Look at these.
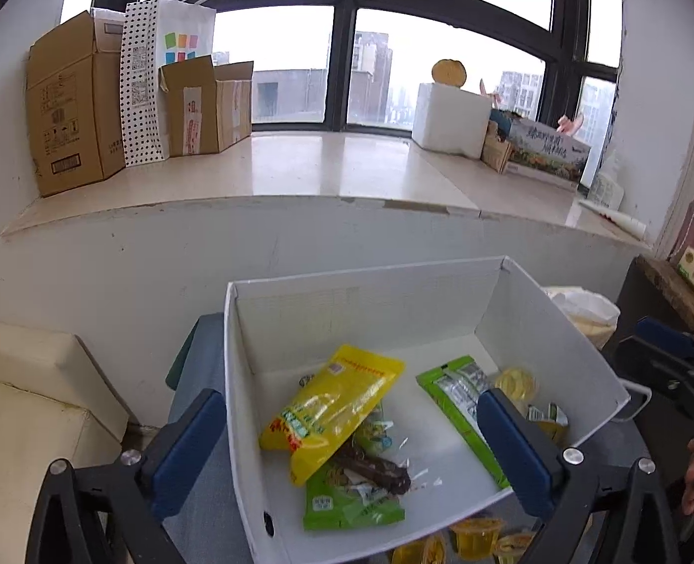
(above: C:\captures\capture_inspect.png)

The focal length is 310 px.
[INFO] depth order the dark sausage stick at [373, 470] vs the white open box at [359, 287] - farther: The white open box.
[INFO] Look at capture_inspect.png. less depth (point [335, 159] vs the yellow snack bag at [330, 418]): The yellow snack bag at [330, 418].
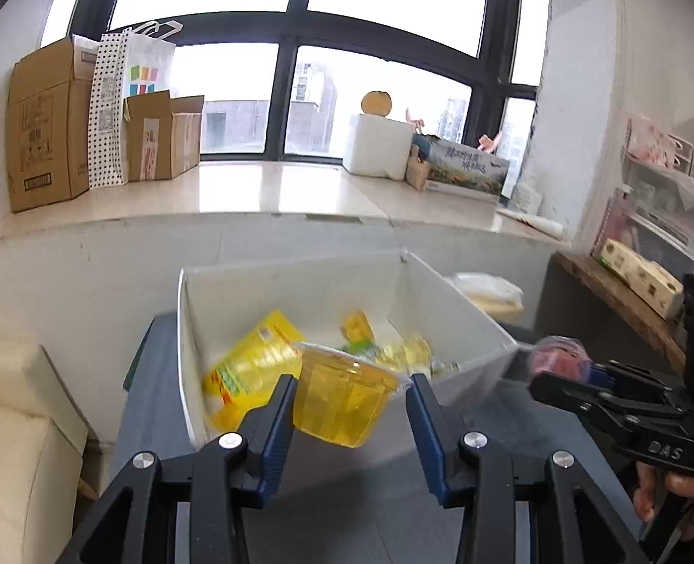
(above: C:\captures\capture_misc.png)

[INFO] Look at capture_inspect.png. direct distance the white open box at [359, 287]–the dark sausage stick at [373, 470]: 15.5 cm.
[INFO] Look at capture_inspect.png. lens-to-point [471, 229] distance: 40.7 cm.
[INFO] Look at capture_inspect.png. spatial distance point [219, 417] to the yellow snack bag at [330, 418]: 13.3 cm.
